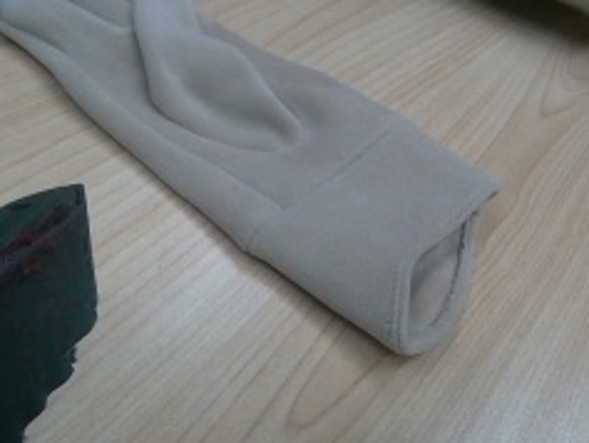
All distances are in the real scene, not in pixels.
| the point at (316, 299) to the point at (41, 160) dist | 4.2 inches |
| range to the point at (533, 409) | 5.8 inches |
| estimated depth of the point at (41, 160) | 7.3 inches |
